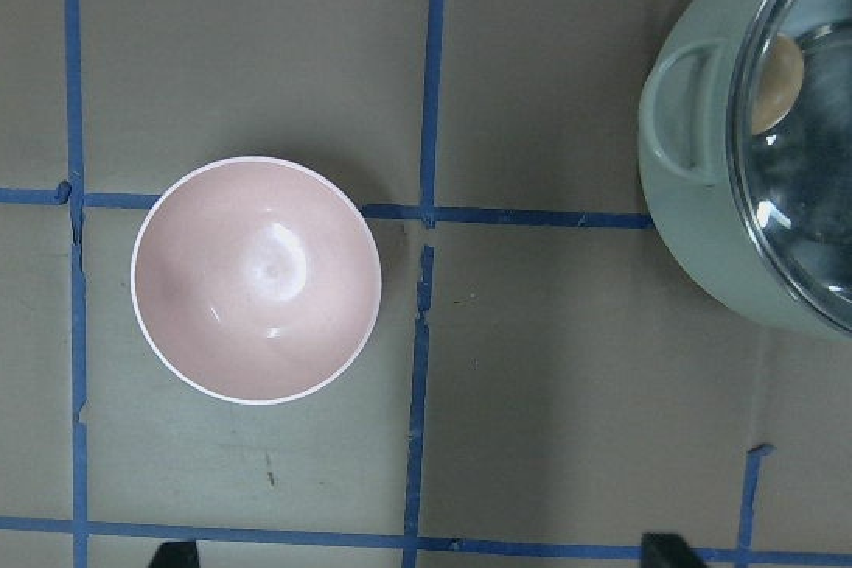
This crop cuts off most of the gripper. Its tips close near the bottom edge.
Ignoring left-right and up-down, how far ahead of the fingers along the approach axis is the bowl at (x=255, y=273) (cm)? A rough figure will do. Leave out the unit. 34
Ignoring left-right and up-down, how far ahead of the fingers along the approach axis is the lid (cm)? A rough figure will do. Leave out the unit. 30
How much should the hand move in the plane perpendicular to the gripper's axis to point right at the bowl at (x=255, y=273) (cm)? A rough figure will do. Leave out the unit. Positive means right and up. (-8, 4)
